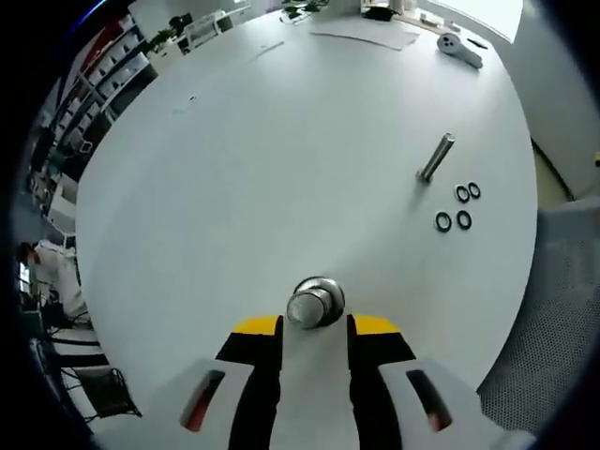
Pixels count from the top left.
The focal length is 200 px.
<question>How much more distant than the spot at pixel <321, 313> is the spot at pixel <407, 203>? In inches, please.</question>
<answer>3 in</answer>
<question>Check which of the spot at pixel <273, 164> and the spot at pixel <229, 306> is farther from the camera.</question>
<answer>the spot at pixel <273, 164></answer>
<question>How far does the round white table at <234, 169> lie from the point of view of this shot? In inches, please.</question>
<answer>8 in</answer>
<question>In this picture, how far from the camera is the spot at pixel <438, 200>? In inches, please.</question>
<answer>6 in</answer>
